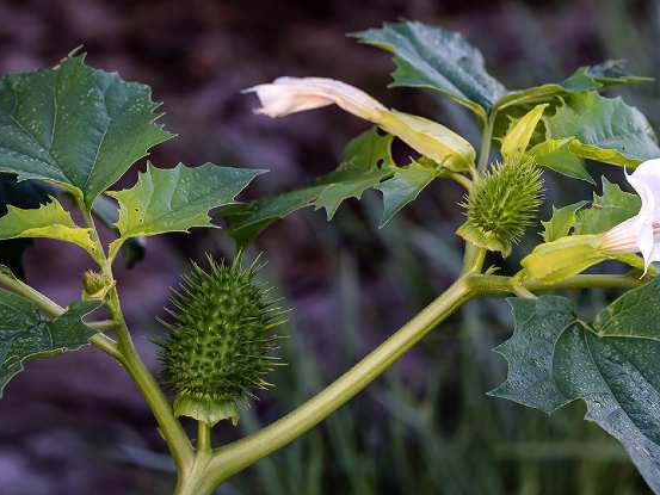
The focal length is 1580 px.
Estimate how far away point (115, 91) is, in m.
0.508
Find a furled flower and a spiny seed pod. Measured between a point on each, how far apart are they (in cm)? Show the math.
Furled flower: at (365, 110), depth: about 52.2 cm
Spiny seed pod: at (219, 340), depth: about 47.0 cm
Gap in the image plane: about 8.5 cm
Depth gap = 52.2 - 47.0 = 5.2 cm
Distance = sqrt(gap in the image plane^2 + depth gap^2) = sqrt(8.5^2 + 5.2^2) = 10.0 cm
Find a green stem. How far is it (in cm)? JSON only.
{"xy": [141, 370], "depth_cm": 44.8}
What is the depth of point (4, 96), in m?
0.520
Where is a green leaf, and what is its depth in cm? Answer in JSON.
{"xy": [628, 140], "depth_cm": 50.7}
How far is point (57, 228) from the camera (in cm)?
45.1
